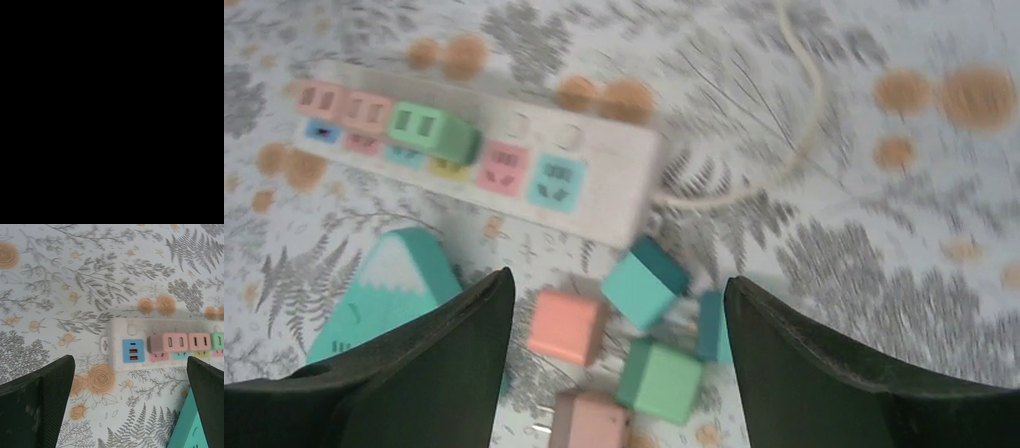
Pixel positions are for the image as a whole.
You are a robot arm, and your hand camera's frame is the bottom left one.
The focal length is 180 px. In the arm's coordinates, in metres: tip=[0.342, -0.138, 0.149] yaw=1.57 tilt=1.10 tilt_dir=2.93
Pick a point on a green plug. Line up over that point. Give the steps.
Green plug: pixel (221, 340)
Where the gripper would land: (95, 365)
Error right in the picture: about 0.170 m
Error up in the picture: about 0.035 m
Picture right, in the arm's axes = (cos(yaw), sin(yaw)) = (cos(1.57), sin(1.57)) = (0.001, 1.000)
Picture up, in the arm's axes = (-sin(yaw), cos(yaw)) = (-1.000, 0.001)
Move = error right * picture right + error up * picture up = 0.170 * (0.001, 1.000) + 0.035 * (-1.000, 0.001) = (-0.035, 0.170) m
Target = tip + move = (0.342, -0.138) + (-0.035, 0.170) = (0.307, 0.032) m
Distance to move = sqrt((-0.035)^2 + 0.170^2) = 0.174 m
Lined up already (within 0.02 m)? 0.174 >= 0.02, so no
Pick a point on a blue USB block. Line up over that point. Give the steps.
Blue USB block: pixel (133, 350)
Where the gripper would land: (95, 365)
Error right in the picture: about 0.048 m
Error up in the picture: about 0.020 m
Picture right, in the arm's axes = (cos(yaw), sin(yaw)) = (cos(1.57), sin(1.57)) = (0.001, 1.000)
Picture up, in the arm's axes = (-sin(yaw), cos(yaw)) = (-1.000, 0.001)
Move = error right * picture right + error up * picture up = 0.048 * (0.001, 1.000) + 0.020 * (-1.000, 0.001) = (-0.020, 0.048) m
Target = tip + move = (0.342, -0.138) + (-0.020, 0.048) = (0.322, -0.090) m
Distance to move = sqrt((-0.020)^2 + 0.048^2) = 0.052 m
Lined up already (within 0.02 m)? 0.052 >= 0.02, so no
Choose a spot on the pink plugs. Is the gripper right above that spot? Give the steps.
Pink plugs: pixel (176, 341)
Where the gripper would land: (95, 365)
Error right in the picture: about 0.090 m
Error up in the picture: about 0.029 m
Picture right, in the arm's axes = (cos(yaw), sin(yaw)) = (cos(1.57), sin(1.57)) = (0.001, 1.000)
Picture up, in the arm's axes = (-sin(yaw), cos(yaw)) = (-1.000, 0.001)
Move = error right * picture right + error up * picture up = 0.090 * (0.001, 1.000) + 0.029 * (-1.000, 0.001) = (-0.029, 0.090) m
Target = tip + move = (0.342, -0.138) + (-0.029, 0.090) = (0.313, -0.048) m
Distance to move = sqrt((-0.029)^2 + 0.090^2) = 0.095 m
Lined up (within 0.02 m)? 0.095 >= 0.02, so no
